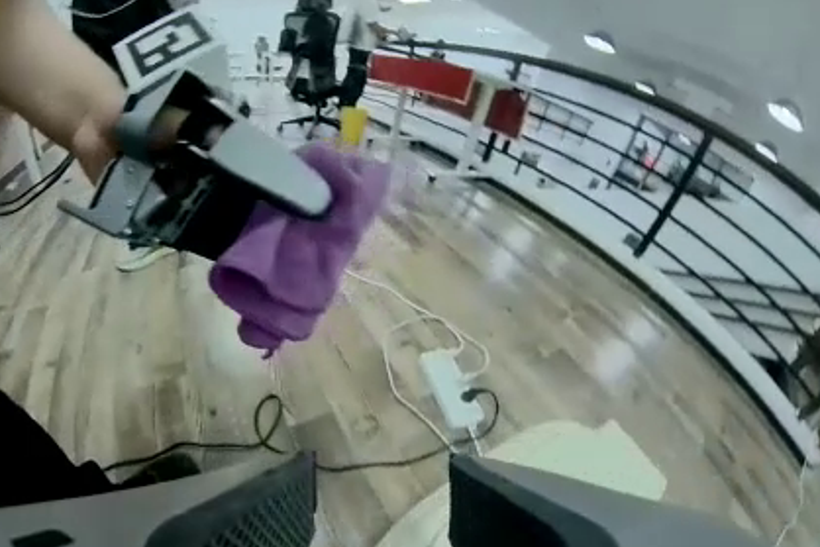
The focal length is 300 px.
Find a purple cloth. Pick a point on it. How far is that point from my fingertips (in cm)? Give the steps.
Where the fingertips would meet: at (362, 453), depth ~ 10.7 cm
Purple cloth: at (281, 277), depth ~ 16.8 cm
Forward = object depth - fingertip depth = 16.8 - 10.7 = 6.1 cm
Right of the fingertips ~ -5.1 cm
Down from the fingertips ~ -7.5 cm
Distance = sqrt(forward**2 + right**2 + down**2) = sqrt(6.1**2 + (-5.1)**2 + (-7.5)**2) = 10.9 cm
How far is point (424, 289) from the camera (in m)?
1.045
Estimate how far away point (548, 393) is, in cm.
78.6
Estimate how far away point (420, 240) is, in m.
1.298
